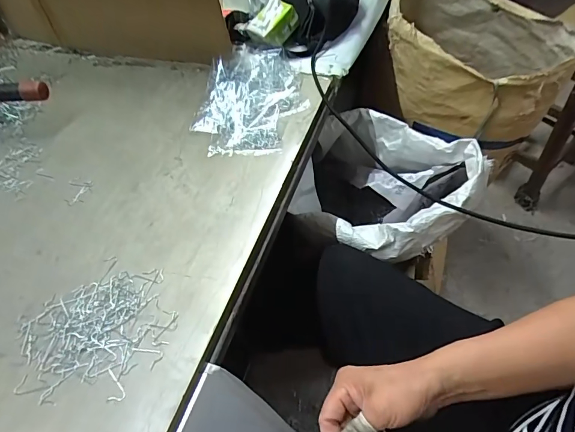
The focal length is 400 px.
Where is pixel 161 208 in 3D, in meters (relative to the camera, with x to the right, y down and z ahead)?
(-0.150, -0.009, 0.474)

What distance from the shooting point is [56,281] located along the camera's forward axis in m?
0.425

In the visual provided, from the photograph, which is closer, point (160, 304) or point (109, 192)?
point (160, 304)

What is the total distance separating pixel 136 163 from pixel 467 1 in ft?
2.812

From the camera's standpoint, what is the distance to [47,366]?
36.5cm

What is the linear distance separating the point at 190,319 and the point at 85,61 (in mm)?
583

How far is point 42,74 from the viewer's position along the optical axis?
707 mm

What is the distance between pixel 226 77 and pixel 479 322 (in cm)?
50.0

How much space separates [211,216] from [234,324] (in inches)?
5.13

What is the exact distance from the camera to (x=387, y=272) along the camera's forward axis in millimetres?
558

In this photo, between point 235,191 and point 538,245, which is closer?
point 235,191

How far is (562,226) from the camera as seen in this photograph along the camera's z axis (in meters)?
1.333

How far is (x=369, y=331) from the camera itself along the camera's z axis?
0.570 m

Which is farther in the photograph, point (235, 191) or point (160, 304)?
point (235, 191)

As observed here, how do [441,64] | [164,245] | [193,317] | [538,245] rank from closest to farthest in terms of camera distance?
[193,317] → [164,245] → [441,64] → [538,245]

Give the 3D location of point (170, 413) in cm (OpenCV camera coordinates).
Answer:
(-9.7, 16.4, 33.1)

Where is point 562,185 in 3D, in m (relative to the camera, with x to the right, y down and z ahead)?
(1.042, -0.118, 1.509)

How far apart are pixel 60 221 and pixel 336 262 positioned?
0.358 m

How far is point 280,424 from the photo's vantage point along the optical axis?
1.242 ft

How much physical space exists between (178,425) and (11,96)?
1.684 feet

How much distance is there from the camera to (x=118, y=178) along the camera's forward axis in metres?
0.519

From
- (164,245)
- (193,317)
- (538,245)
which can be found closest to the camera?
(193,317)

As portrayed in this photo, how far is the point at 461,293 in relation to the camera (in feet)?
3.941
